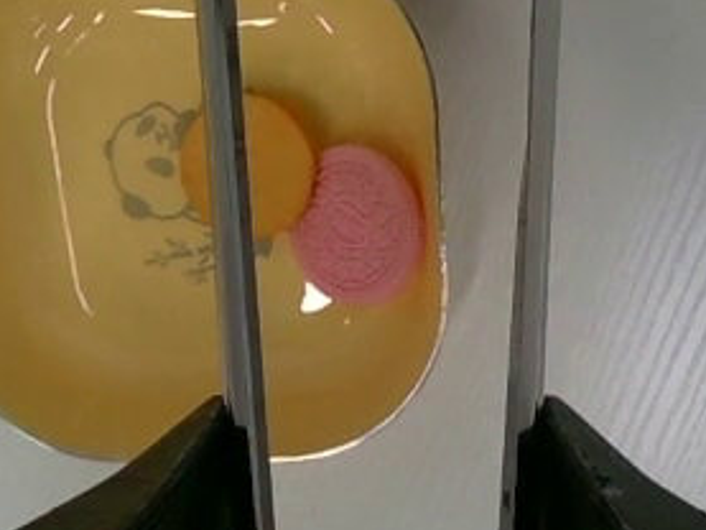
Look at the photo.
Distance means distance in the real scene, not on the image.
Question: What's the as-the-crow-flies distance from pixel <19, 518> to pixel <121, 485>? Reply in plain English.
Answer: It comes to 25.4 centimeters.

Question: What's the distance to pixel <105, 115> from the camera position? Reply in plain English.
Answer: Close to 29.4 centimeters.

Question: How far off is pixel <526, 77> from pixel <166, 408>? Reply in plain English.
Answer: I'd say 14.1 centimeters.

